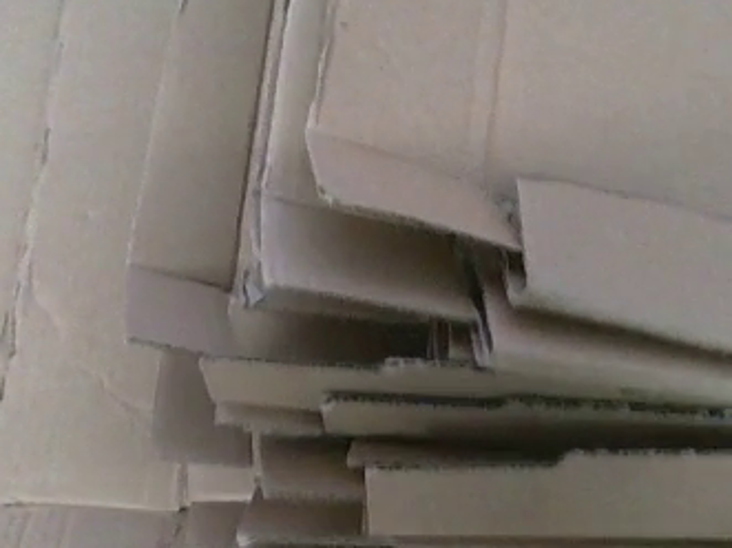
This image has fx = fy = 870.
Determine whether point column 534, row 215 is positioned at a distance of less than 4.6 in from the camera. Answer yes or no.
no

Of the two, point column 673, row 383 and point column 361, row 71, which one is farther back?
point column 361, row 71

i need the depth for point column 354, row 230
Measure in inches. Just the number.
7.6

Does the camera see point column 728, row 423 at a greater distance than point column 277, row 131? Answer yes or no.
no

Could you estimate how far point column 545, row 478 is from the camera in inches? Just the number.
7.1

